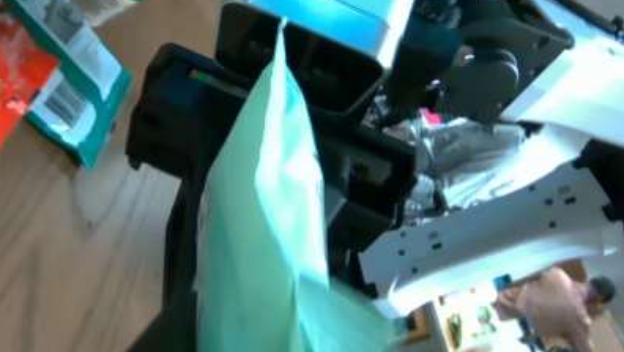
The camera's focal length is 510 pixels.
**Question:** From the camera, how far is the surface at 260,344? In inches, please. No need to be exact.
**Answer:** Its depth is about 3 in.

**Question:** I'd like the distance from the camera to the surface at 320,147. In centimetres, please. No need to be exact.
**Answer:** Approximately 18 cm.

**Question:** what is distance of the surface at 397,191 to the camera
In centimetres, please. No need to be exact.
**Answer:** The surface at 397,191 sits about 19 cm away.

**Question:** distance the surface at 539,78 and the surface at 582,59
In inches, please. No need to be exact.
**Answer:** It comes to 1 in.

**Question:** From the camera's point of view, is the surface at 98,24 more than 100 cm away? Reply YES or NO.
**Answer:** NO

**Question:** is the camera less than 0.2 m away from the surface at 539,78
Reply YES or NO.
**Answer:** NO

